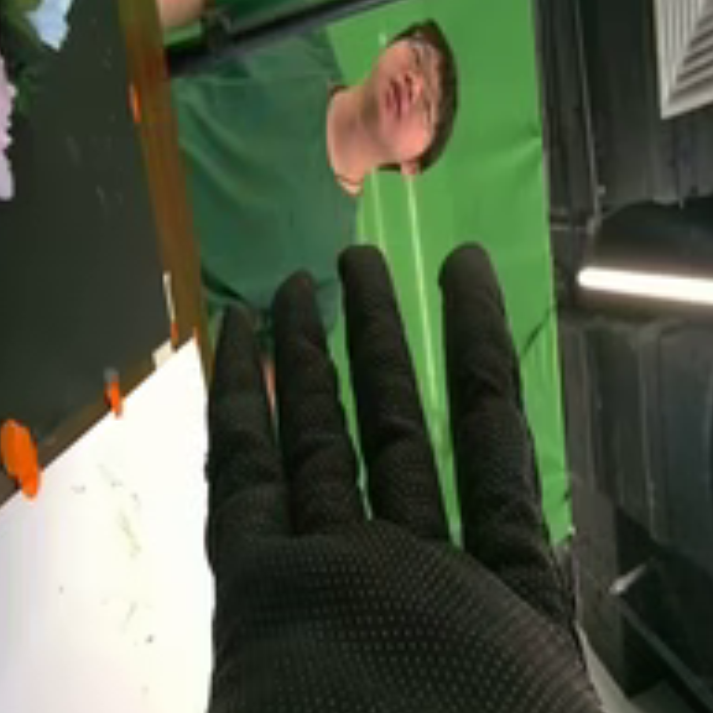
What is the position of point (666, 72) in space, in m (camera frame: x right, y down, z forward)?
(1.363, -0.703, 1.777)

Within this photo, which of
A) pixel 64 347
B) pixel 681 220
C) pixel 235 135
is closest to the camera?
pixel 64 347

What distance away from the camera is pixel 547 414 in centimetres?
159.5

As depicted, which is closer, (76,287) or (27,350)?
(27,350)

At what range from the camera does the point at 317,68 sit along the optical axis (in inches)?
37.16

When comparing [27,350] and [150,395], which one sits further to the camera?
[150,395]

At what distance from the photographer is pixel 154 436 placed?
0.311m

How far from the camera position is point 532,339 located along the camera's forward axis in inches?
61.69

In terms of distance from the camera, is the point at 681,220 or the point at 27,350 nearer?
the point at 27,350

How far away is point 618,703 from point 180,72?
2.796m

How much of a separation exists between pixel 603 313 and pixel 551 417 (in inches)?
44.59

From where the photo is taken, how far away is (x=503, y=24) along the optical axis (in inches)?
58.21

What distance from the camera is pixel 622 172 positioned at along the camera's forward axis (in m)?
2.231

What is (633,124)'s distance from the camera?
2.140 m

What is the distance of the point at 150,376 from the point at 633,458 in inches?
103.34

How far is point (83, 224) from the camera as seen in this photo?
254 millimetres

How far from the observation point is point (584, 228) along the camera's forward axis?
2551mm

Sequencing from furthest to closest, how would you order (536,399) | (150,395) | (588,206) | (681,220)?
(588,206), (681,220), (536,399), (150,395)

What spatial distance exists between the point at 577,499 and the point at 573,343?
23.75 inches

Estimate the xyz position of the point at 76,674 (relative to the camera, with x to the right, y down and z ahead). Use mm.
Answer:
(-127, 81, 193)

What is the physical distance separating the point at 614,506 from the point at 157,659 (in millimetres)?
2788

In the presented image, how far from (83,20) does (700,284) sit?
2.076 m

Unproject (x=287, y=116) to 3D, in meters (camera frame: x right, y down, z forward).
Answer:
(-0.150, -0.295, 0.917)
